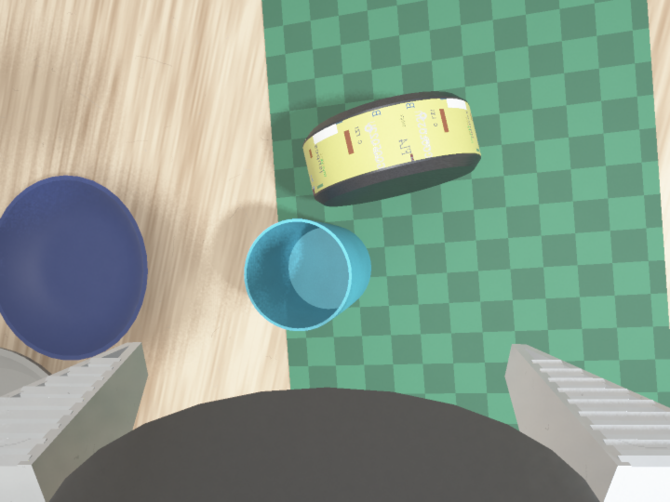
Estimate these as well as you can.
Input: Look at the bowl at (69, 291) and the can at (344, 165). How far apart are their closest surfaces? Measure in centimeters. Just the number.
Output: 12.0
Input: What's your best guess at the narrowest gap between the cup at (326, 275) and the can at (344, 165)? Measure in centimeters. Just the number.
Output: 0.9
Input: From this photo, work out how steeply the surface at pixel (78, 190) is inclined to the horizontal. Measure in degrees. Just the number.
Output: 47
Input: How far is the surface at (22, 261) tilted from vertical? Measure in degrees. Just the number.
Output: 53
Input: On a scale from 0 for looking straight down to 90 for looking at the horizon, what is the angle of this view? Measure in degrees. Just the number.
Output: 13
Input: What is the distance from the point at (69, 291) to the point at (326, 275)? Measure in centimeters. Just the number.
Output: 18.2
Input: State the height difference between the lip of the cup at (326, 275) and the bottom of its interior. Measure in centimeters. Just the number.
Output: 6.2
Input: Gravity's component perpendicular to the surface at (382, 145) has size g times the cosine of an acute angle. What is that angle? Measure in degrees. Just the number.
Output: 3
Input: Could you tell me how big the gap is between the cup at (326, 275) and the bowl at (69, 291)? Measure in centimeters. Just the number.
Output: 8.3
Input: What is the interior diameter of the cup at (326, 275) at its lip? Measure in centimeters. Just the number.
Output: 5.2
